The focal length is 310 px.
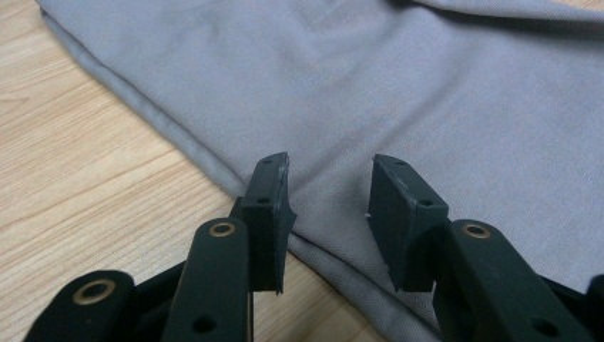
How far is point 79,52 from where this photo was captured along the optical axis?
15.6 cm

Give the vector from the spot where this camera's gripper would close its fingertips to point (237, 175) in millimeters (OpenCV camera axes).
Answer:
(-34, -6, 5)

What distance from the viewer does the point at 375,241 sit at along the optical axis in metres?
0.090

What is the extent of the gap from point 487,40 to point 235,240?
0.163 metres

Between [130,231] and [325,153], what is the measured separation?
75 mm

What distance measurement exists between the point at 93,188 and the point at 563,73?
8.19 inches

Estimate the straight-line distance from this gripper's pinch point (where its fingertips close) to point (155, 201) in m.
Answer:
0.065

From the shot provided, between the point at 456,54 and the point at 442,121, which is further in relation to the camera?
the point at 456,54

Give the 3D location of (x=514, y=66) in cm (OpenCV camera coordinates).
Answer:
(9.9, -4.9, 14.2)

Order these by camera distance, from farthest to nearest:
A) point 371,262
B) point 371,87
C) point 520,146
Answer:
point 371,87, point 520,146, point 371,262

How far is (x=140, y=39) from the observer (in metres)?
0.161

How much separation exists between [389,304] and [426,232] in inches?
0.98

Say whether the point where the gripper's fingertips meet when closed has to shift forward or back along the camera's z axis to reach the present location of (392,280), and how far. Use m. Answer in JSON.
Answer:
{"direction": "back", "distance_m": 0.034}

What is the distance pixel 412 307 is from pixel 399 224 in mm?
24

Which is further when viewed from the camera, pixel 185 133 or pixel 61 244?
pixel 185 133

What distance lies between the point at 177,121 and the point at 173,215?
4.4cm

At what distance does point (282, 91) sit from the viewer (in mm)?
141

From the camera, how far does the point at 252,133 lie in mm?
127

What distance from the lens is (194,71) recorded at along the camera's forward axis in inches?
5.82

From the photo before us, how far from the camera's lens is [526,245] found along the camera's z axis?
9.0 centimetres

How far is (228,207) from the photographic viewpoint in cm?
11.4

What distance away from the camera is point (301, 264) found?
10.4 centimetres

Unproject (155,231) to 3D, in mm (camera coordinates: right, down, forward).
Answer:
(-52, 21, 110)

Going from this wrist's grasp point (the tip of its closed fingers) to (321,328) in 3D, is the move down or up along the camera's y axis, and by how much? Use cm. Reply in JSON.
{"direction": "down", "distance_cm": 4.0}

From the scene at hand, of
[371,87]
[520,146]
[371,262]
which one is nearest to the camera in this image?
[371,262]

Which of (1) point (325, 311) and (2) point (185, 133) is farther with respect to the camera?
(2) point (185, 133)

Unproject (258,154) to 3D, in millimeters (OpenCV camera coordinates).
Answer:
(-16, -6, 111)
